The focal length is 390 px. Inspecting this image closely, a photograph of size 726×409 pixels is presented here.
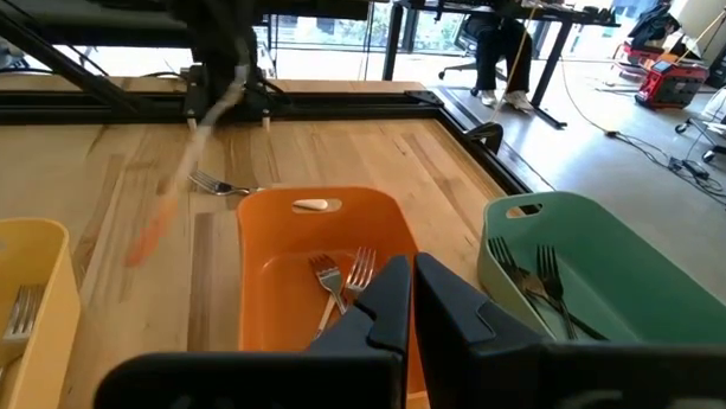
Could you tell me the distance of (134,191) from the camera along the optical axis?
1.475 ft

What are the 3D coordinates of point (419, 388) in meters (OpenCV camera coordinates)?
(0.043, 0.137, 0.286)

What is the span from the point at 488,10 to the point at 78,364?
254.4 cm

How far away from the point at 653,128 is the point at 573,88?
821 mm

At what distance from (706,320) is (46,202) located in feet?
2.104

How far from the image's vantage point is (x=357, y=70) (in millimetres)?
3240

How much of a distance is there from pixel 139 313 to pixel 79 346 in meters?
0.044

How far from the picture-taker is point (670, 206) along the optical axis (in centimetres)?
221.2

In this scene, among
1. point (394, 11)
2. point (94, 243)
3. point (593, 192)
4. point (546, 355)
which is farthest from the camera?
point (394, 11)

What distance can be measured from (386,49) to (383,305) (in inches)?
111.89

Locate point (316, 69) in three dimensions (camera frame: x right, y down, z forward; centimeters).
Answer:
(-37.4, -110.1, 314.9)

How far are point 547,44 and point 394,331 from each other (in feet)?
12.878

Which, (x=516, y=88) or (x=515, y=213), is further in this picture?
(x=516, y=88)

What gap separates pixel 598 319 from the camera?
1.229 feet

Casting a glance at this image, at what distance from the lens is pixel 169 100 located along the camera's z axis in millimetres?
603

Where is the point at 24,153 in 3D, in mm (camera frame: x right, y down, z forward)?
(-416, -63, 480)

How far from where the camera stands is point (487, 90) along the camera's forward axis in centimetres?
323.3

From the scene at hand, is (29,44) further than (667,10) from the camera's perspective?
No

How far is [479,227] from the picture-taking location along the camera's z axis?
1.560 ft

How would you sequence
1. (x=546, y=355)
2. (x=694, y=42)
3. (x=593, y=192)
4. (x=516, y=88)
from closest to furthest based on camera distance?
(x=546, y=355)
(x=593, y=192)
(x=516, y=88)
(x=694, y=42)

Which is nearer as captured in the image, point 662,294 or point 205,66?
point 662,294

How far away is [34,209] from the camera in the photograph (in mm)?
408

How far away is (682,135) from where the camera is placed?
3098 millimetres
